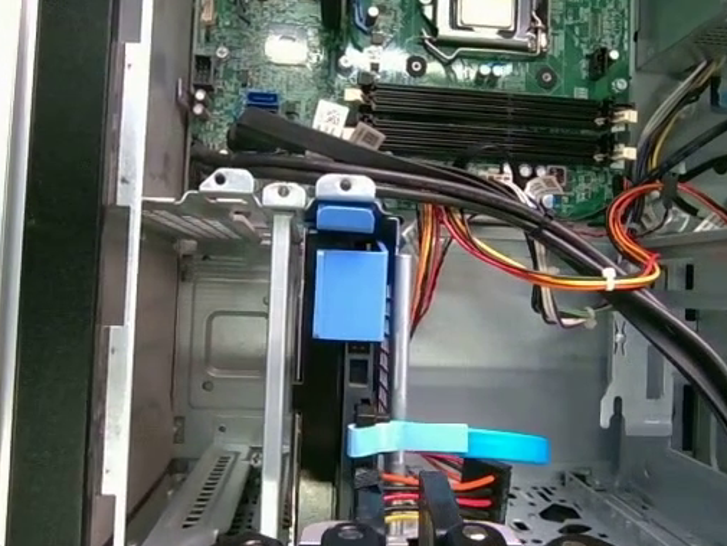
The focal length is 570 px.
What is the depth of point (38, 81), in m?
0.143
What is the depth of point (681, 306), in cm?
27.5
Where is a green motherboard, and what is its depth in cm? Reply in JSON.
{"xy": [262, 35], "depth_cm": 30.6}
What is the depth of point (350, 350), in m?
0.170
